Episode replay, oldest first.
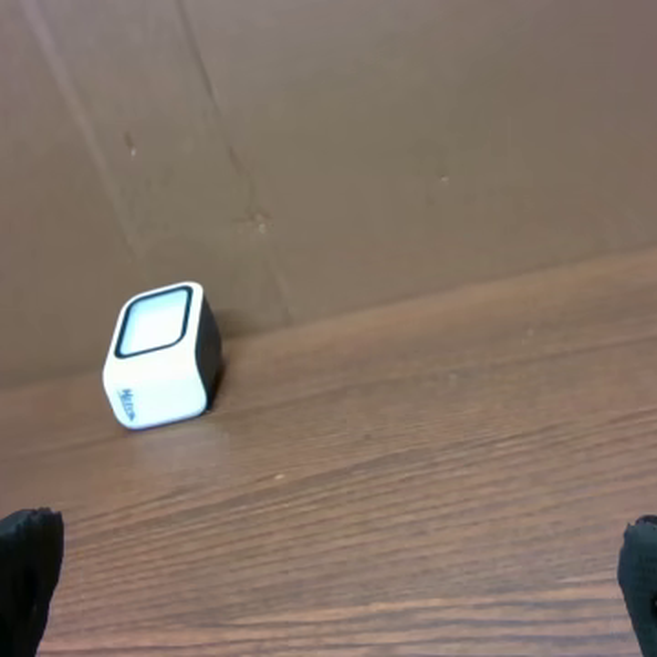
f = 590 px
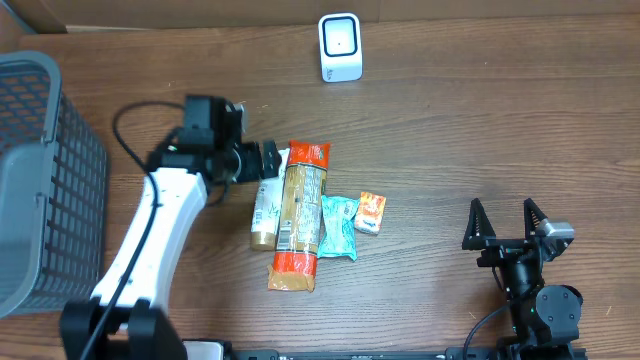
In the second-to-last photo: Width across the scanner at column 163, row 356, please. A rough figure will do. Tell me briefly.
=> The real width of the scanner at column 163, row 356 is roughly 117 millimetres.
